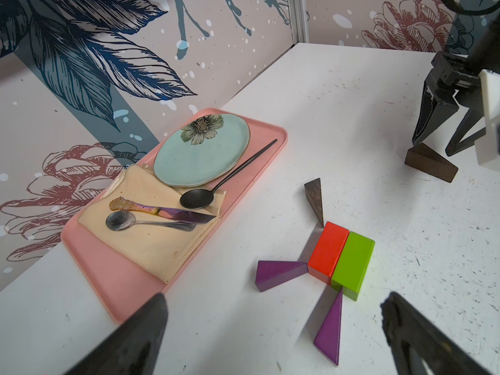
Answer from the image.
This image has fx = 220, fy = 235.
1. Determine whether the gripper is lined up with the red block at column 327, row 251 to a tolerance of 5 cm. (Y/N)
N
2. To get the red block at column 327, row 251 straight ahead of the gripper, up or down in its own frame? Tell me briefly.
Move down.
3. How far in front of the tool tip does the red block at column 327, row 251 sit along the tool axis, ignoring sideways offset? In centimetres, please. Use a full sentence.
Measured along the approach axis, the fingertips are short of the red block at column 327, row 251 by 13.4 cm.
